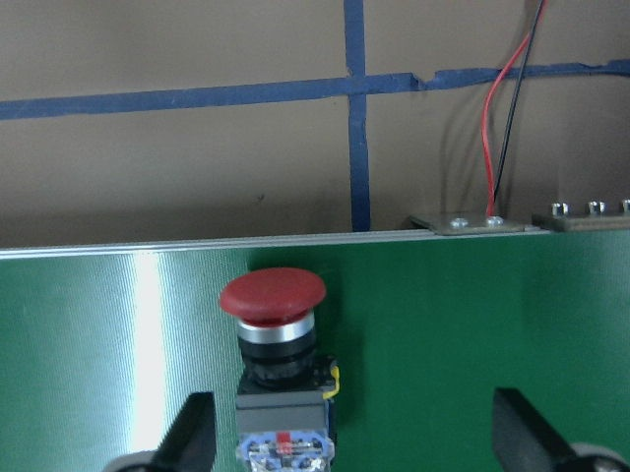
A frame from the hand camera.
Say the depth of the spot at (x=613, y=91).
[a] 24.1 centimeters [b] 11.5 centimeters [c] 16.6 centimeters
[a]

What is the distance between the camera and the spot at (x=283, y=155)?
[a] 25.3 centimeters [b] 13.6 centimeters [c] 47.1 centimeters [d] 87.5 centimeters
[a]

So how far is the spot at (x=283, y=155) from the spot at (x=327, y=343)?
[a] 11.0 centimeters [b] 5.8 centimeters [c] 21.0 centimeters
[a]

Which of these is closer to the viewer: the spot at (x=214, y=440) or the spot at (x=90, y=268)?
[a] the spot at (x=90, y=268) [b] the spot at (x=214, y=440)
[b]

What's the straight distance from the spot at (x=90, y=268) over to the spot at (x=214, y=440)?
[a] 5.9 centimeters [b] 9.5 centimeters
[b]

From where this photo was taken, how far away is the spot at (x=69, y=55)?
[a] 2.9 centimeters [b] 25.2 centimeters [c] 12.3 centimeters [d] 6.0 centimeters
[b]

